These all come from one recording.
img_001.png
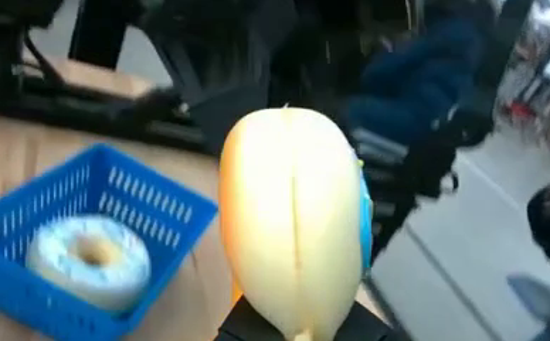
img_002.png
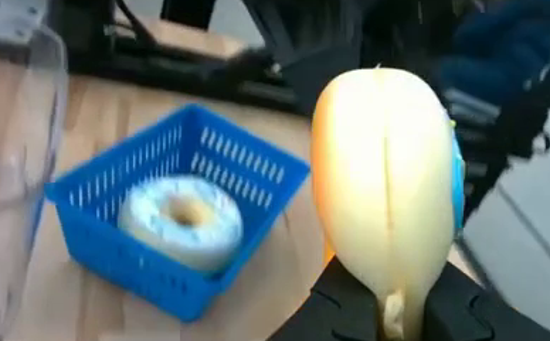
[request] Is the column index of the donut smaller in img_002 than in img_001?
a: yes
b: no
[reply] b
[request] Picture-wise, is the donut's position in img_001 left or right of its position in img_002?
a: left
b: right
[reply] a
